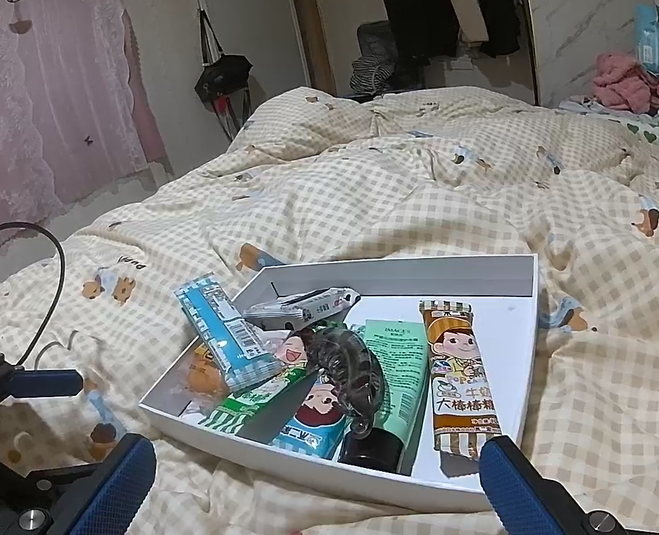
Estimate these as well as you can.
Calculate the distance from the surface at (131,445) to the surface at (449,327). I get 218 millimetres.
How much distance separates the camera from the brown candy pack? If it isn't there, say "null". I'd estimate 217 millimetres.
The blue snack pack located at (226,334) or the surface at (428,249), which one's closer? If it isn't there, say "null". The blue snack pack located at (226,334), it seems.
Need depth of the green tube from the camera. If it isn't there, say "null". Roughly 229 millimetres.
